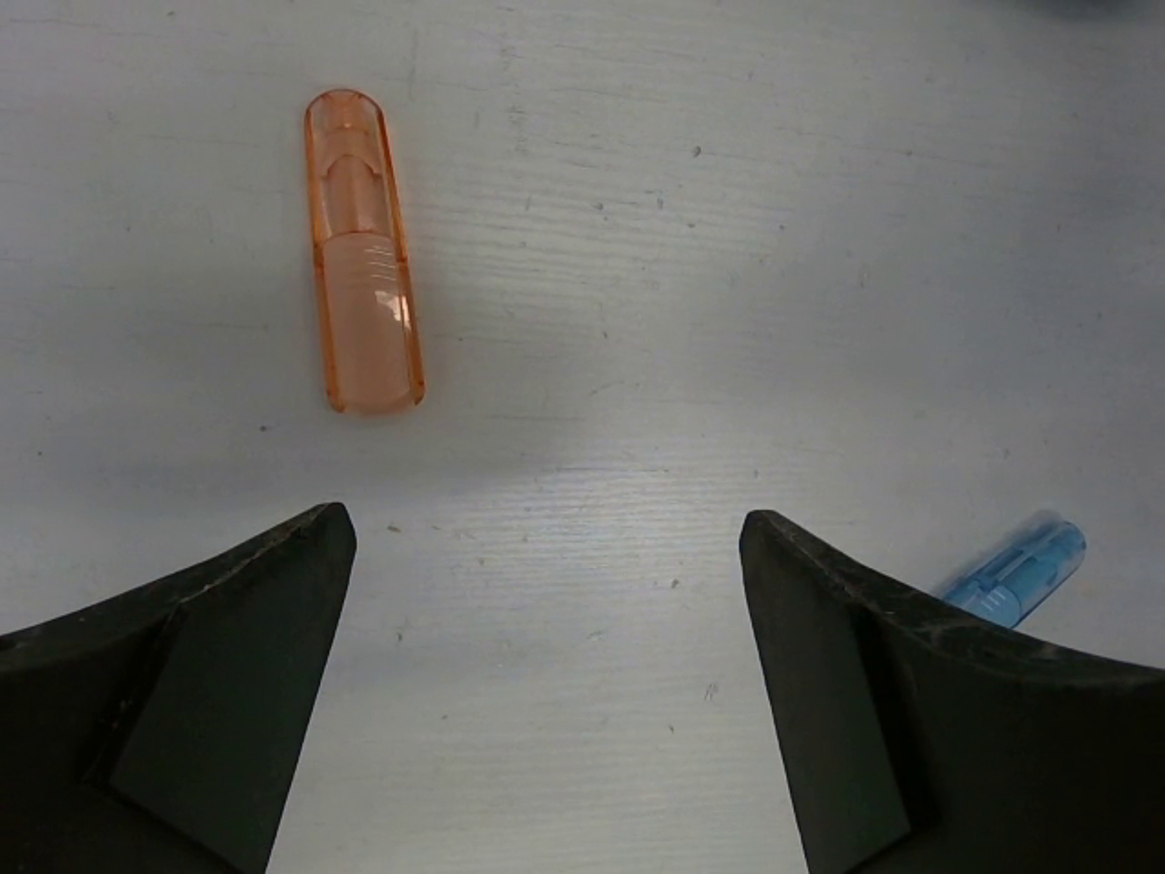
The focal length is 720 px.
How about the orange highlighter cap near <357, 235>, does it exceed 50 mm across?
No
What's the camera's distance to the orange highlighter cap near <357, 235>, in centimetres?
19 cm
